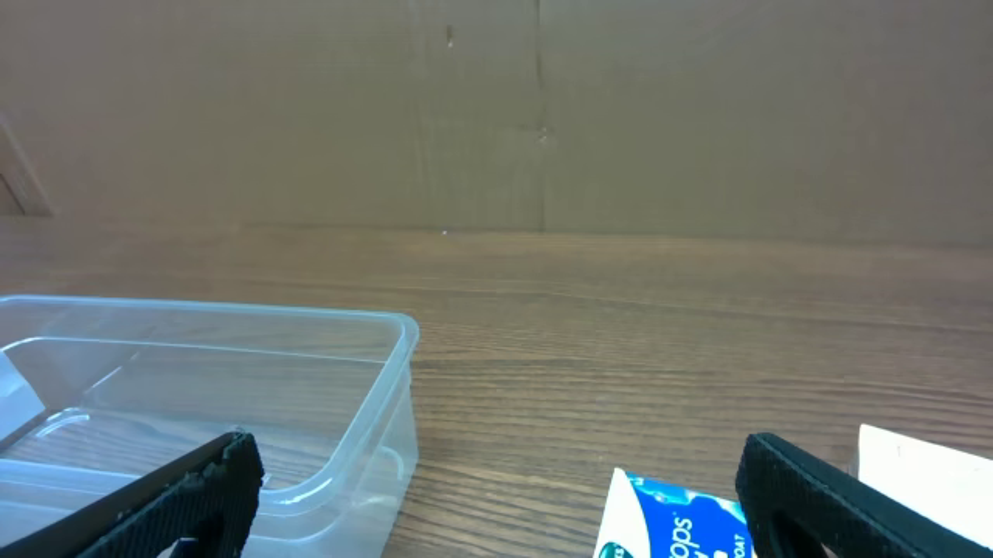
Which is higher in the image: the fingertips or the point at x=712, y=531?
the fingertips

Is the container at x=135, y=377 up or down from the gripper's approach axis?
down

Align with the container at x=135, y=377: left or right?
left

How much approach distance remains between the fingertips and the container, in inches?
9.4

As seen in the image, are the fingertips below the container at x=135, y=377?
yes

